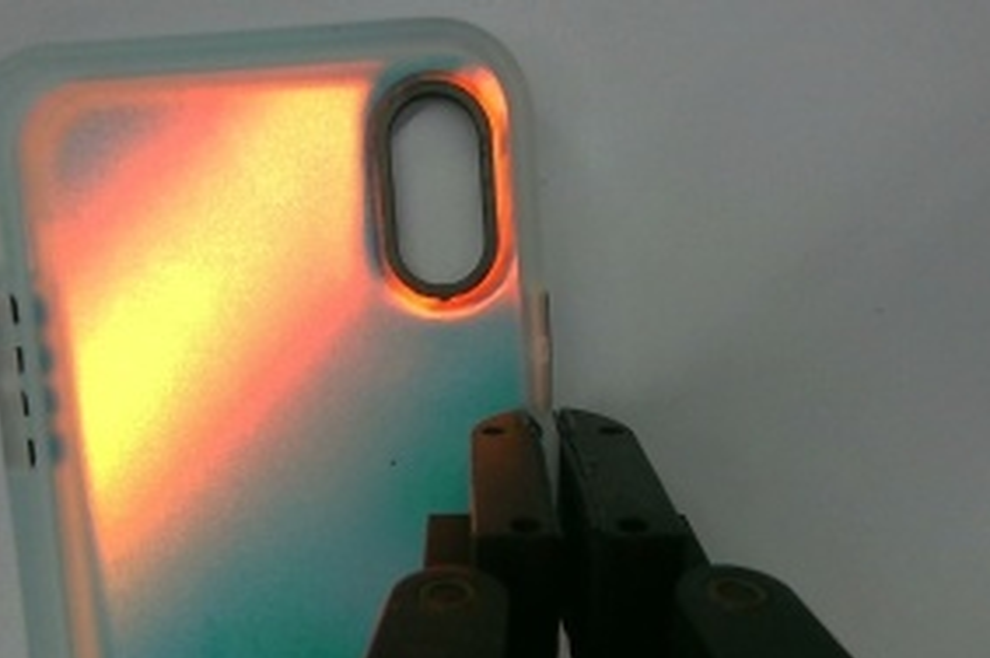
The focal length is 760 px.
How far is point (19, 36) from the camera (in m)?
0.11
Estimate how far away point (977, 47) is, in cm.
11.5
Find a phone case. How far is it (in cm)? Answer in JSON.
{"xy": [253, 379], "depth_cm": 11.3}
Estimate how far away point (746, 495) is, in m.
0.12
